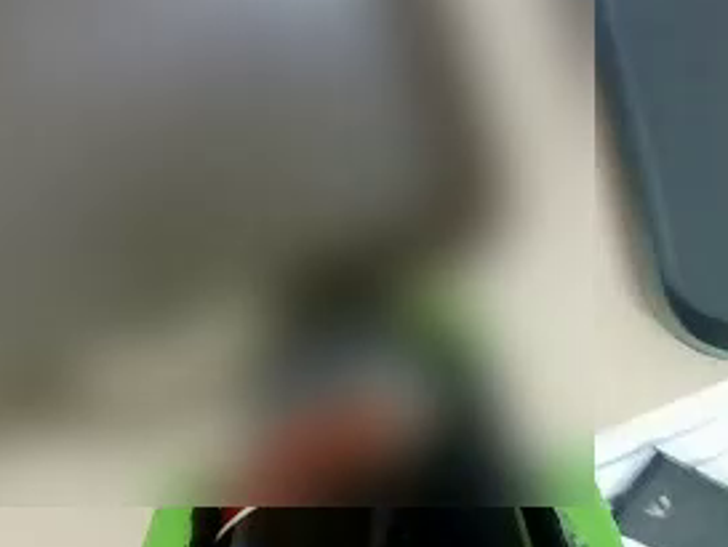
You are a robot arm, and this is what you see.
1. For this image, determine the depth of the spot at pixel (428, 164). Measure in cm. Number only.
37.2
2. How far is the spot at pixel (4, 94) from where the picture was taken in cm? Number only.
34.1
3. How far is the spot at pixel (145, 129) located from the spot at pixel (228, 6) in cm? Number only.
5.6
